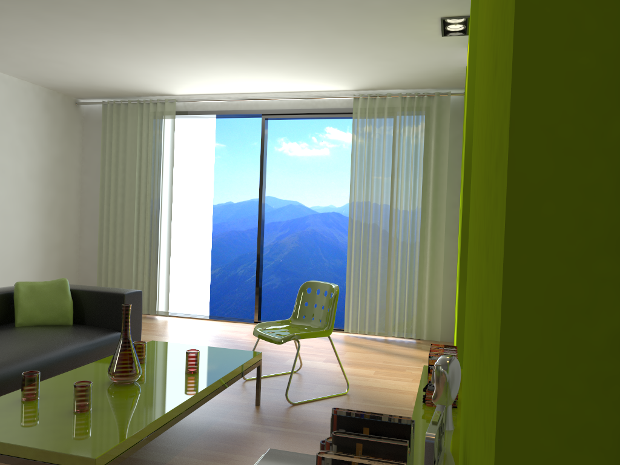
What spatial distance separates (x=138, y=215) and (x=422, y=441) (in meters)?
5.20

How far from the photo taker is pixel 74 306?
4.12m

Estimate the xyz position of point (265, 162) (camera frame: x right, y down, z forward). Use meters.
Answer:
(-0.52, -0.82, 6.28)

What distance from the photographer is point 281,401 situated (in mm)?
3584

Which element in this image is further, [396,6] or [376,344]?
[376,344]

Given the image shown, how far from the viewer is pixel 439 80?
5.22 m

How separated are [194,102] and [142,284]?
228cm

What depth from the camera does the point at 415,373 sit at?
4386mm

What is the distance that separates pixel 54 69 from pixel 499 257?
5877 millimetres

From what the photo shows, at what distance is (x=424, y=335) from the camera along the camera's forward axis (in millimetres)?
5606

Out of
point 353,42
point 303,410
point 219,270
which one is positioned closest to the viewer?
point 303,410

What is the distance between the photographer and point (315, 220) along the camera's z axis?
12.4 meters

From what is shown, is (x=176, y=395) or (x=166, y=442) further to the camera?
(x=166, y=442)

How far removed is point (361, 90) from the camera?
18.8ft

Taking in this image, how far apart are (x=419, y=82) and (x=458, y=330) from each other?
296cm

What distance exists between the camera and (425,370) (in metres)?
3.07

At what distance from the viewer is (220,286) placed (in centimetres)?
1226

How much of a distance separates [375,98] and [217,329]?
3021 mm

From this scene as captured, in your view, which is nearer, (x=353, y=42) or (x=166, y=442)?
(x=166, y=442)

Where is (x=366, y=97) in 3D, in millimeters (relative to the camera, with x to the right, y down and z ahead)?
(599, -1440, 5741)

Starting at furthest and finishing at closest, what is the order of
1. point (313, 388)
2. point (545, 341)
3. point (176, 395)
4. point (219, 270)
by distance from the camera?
point (219, 270), point (313, 388), point (176, 395), point (545, 341)

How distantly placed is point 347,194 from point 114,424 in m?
10.3

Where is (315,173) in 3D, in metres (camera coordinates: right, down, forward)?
(0.13, -1.36, 12.35)
